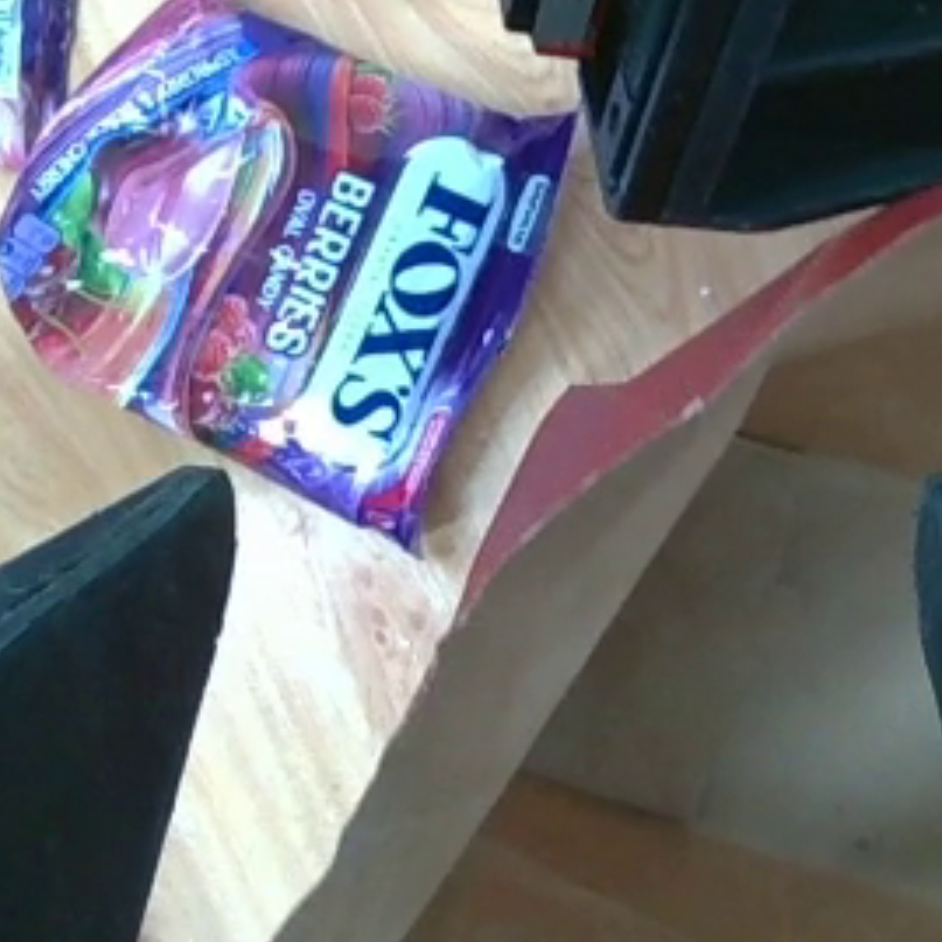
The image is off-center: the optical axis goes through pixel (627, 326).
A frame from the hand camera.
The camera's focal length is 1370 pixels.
### Could you estimate the x, y, z coordinates of the purple packet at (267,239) relative to the camera? I'd like them in centimetres, and the axes are x right, y up, z backward.
(-10.0, 2.5, -38.0)

